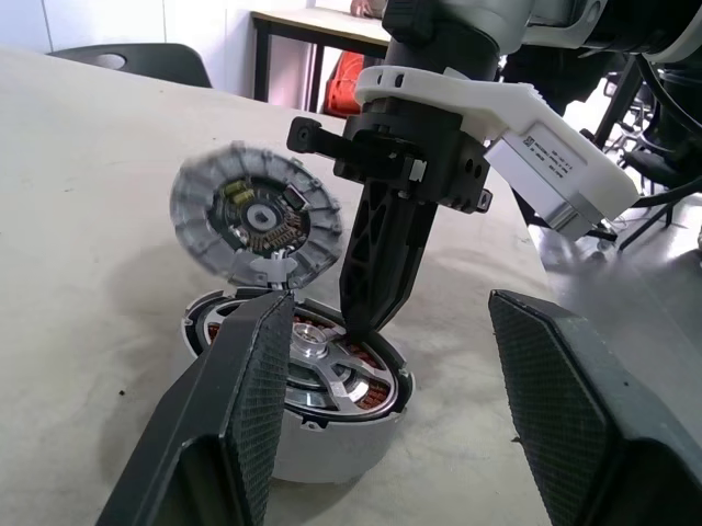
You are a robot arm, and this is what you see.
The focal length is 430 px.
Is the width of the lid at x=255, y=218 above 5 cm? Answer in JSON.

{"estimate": true}

